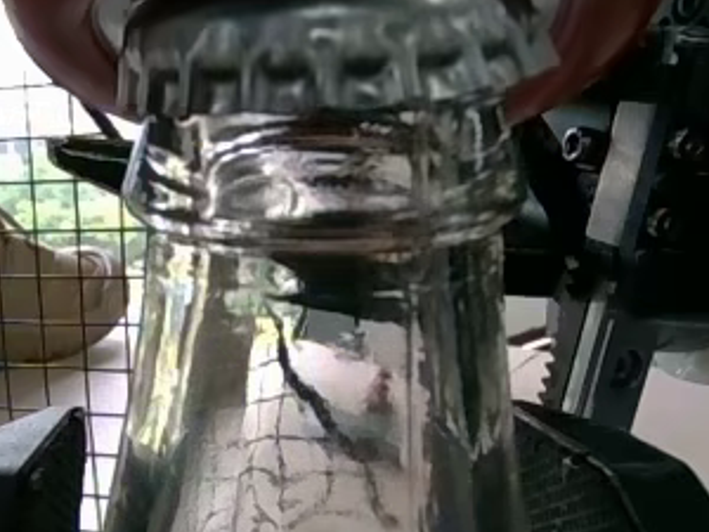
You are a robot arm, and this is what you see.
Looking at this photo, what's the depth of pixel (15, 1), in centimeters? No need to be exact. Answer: 7 cm
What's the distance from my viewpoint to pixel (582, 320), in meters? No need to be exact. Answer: 0.14 m
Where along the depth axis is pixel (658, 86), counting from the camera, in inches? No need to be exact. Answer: 5 in
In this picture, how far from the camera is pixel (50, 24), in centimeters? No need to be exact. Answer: 7 cm
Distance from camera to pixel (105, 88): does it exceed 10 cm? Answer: no
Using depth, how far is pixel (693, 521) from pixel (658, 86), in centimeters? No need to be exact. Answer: 7 cm
